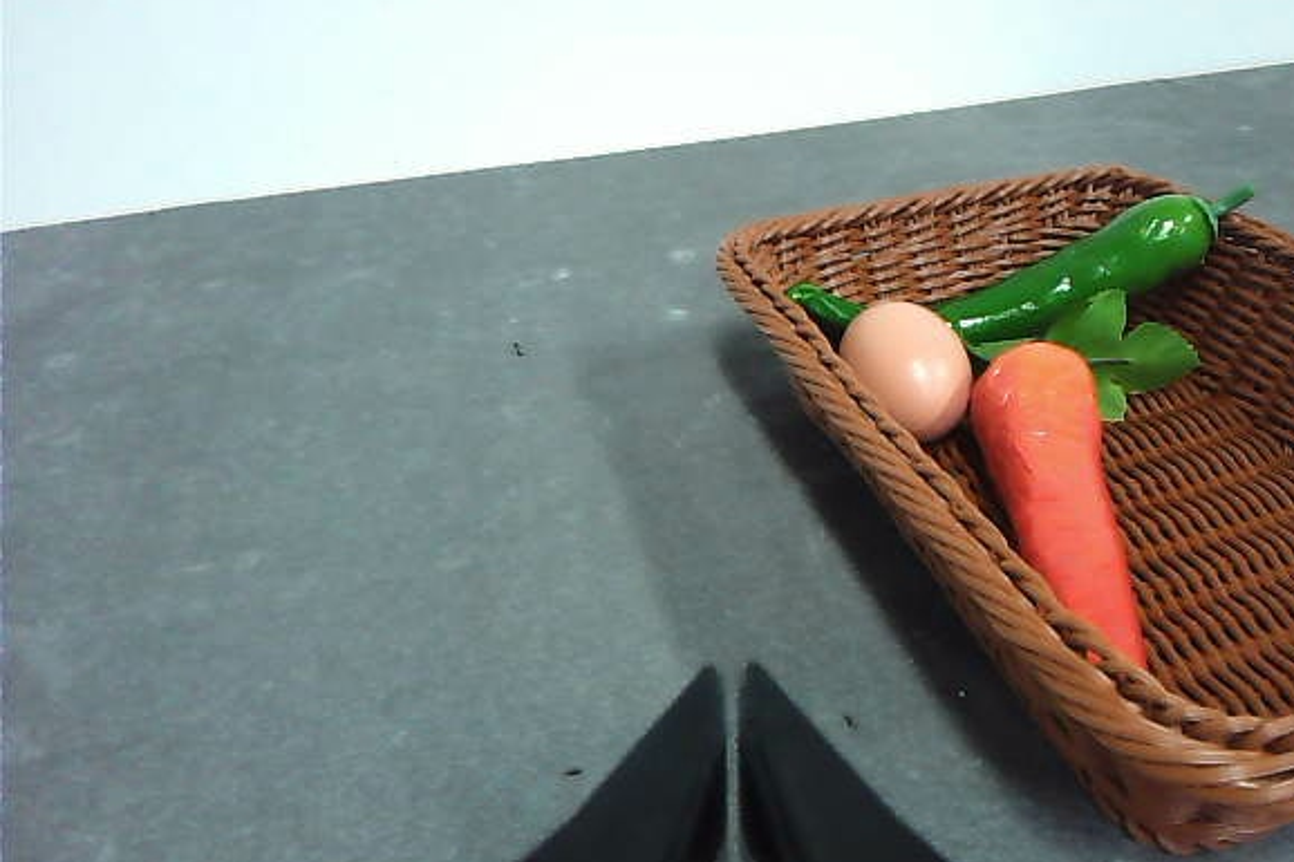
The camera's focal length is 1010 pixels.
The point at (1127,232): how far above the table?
6.1 cm
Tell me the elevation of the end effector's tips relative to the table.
12.1 cm
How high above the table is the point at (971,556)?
6.5 cm
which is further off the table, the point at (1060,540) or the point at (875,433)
the point at (875,433)
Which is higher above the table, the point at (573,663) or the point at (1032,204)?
the point at (1032,204)
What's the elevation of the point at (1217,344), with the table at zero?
2.5 cm
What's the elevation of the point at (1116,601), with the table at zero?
3.6 cm
